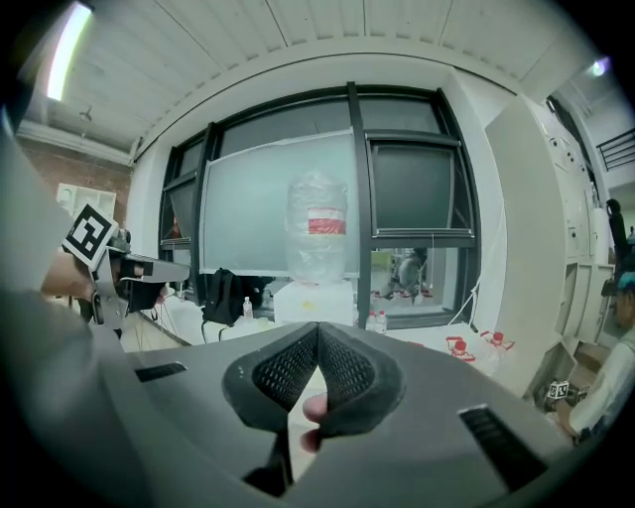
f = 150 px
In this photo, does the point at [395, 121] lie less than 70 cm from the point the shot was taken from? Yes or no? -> no
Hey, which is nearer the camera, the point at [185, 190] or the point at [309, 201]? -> the point at [309, 201]
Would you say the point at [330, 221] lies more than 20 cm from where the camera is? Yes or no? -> yes
